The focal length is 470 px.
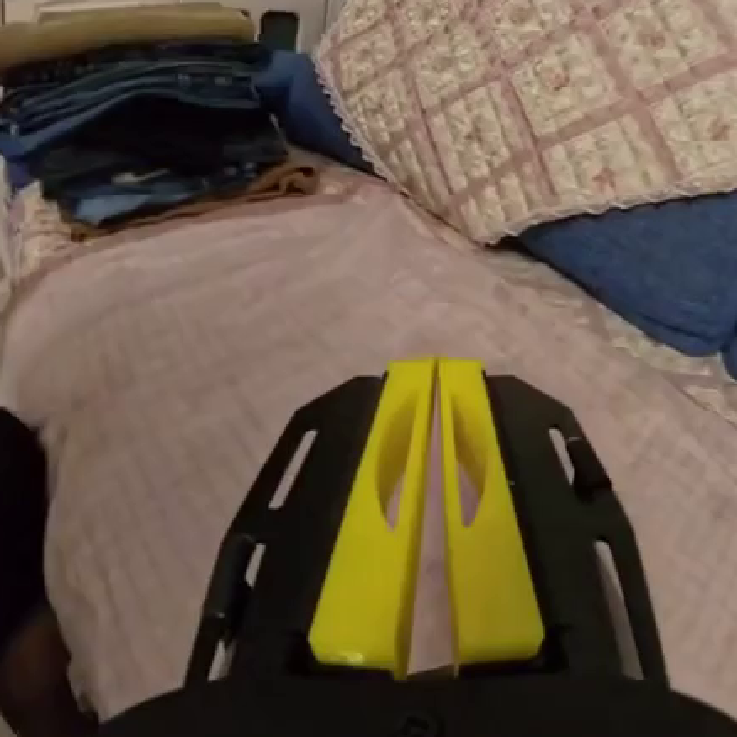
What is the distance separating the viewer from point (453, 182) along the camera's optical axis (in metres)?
0.78

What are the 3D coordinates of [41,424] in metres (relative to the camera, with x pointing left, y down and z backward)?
(0.336, 0.056, -0.425)

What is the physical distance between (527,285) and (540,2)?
1.685 ft

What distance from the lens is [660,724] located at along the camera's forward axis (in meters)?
0.04

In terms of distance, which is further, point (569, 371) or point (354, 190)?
point (354, 190)

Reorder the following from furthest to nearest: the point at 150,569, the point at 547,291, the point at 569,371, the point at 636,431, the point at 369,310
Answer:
the point at 547,291 > the point at 369,310 > the point at 569,371 > the point at 636,431 > the point at 150,569

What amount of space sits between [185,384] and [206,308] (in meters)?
0.13

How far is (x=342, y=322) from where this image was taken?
57.0cm

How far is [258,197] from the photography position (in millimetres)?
862

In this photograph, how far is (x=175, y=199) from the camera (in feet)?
2.64

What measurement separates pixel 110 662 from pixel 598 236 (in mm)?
745

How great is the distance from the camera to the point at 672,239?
0.55m

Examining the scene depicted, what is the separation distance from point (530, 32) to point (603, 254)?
416 mm

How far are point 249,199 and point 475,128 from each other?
1.419 ft

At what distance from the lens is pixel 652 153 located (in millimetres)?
535

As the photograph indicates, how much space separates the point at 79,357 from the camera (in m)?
0.50

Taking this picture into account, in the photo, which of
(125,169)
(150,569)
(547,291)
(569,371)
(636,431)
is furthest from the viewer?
(125,169)

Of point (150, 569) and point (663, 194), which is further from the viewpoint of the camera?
point (663, 194)

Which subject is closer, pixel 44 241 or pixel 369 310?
pixel 369 310

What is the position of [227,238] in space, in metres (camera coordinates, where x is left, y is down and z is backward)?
(0.221, -0.198, -0.705)

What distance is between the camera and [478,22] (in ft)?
2.38

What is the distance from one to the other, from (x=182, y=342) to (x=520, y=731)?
539mm

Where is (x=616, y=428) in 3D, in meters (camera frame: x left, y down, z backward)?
(-0.262, 0.065, -0.453)
